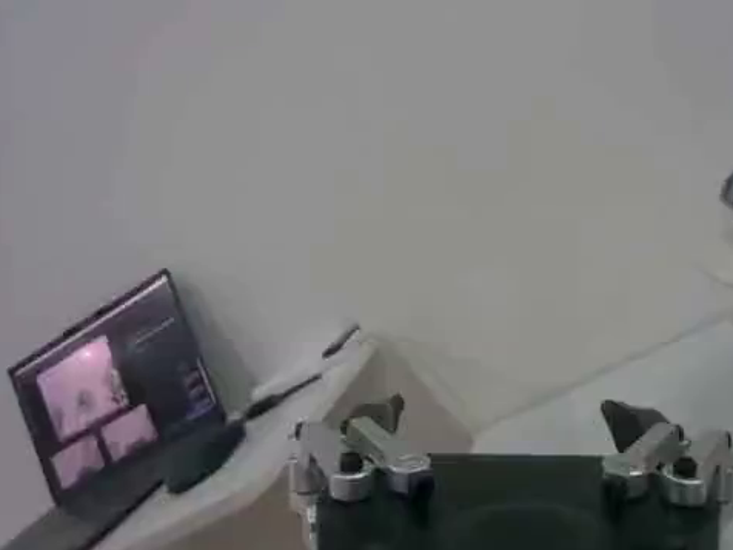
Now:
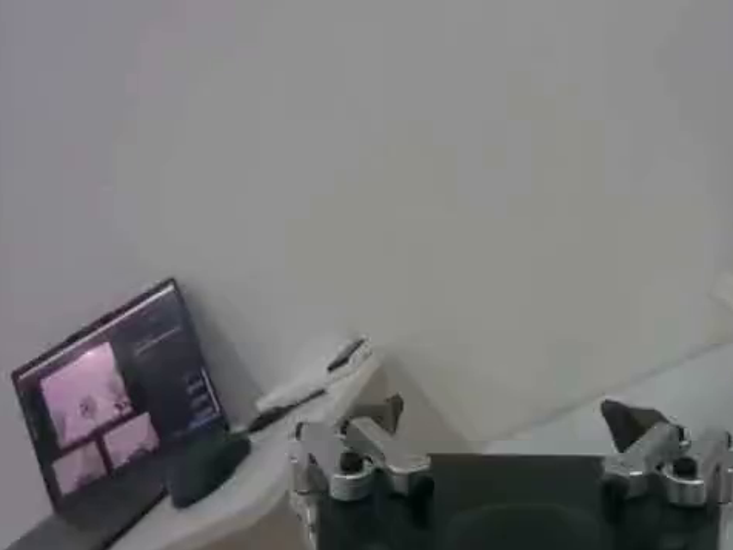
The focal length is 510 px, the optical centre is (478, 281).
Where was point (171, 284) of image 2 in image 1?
[165, 275]
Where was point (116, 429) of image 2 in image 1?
[113, 422]
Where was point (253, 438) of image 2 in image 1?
[248, 425]
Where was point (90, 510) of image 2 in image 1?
[88, 502]
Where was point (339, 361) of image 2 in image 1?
[334, 347]
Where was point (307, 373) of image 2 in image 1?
[302, 362]
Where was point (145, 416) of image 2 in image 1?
[142, 409]
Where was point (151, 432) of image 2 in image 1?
[149, 424]
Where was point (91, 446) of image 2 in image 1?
[90, 439]
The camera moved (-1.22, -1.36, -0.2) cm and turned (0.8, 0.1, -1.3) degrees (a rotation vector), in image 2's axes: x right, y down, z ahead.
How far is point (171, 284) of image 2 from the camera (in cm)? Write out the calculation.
Match in image 1: (165, 275)
Lens distortion: small
With the camera's turn undone = (165, 275) rotated by (-0.8, -0.1, 1.3) degrees = (164, 275)
Shift in y = 275 - 284 = -9 px, too small to triangulate
Depth: about 78.3 cm
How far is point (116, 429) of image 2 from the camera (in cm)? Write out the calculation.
Match in image 1: (113, 422)
Lens distortion: small
With the camera's turn undone = (113, 422) rotated by (-0.8, -0.1, 1.3) degrees = (107, 421)
Shift in x = 107 - 116 = -9 px, too small to triangulate
Depth: about 81.5 cm
